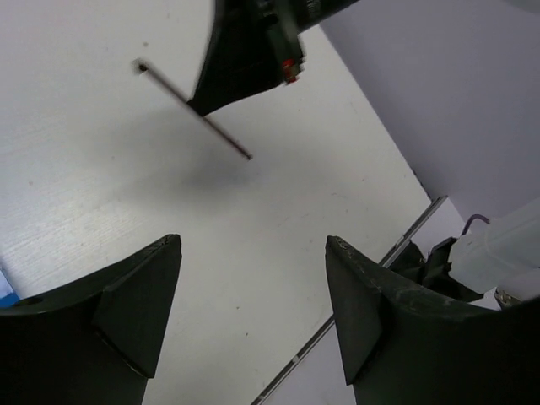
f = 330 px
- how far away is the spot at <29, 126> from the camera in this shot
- roughly 36.6 cm
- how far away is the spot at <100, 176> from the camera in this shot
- roughly 38.8 cm
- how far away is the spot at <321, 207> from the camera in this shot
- roughly 54.4 cm
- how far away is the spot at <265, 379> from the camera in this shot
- roughly 41.4 cm
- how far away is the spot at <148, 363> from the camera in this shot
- roughly 11.1 cm
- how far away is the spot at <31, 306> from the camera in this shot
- roughly 7.0 cm
